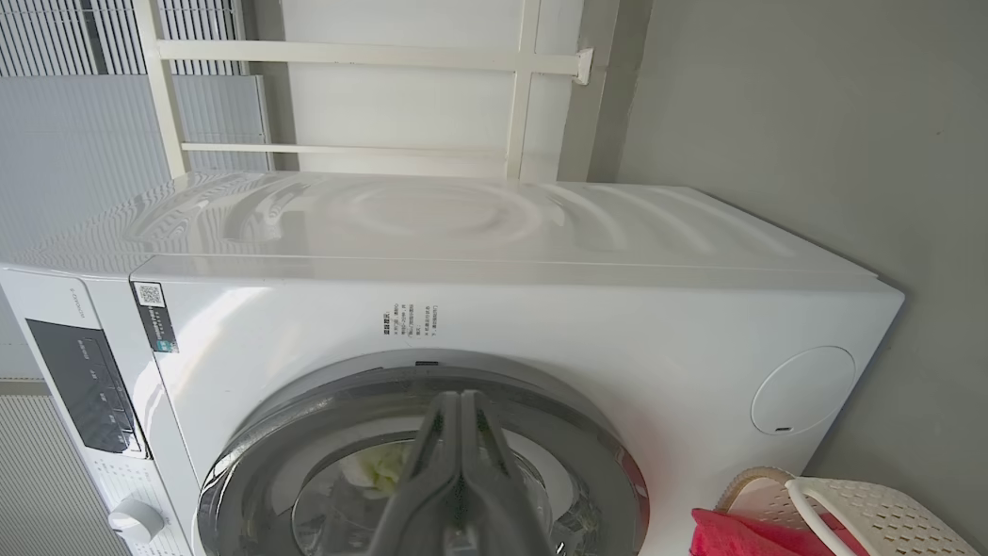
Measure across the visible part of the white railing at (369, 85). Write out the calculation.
Actual size ≈ 73.6 cm
Edges: (151, 85), (529, 85)
Size in the image = 529 - 151 = 378 px
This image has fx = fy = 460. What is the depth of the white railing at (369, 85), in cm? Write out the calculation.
Depth = focal length * actual size / size in the image = 460 * 73.6 / 378 = 89.6 cm
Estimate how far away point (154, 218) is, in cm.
47.5
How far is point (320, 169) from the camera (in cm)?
102.3
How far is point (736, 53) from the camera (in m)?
0.643
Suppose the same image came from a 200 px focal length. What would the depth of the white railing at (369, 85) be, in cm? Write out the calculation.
Depth = focal length * actual size / size in the image = 200 * 73.6 / 378 = 38.9 cm
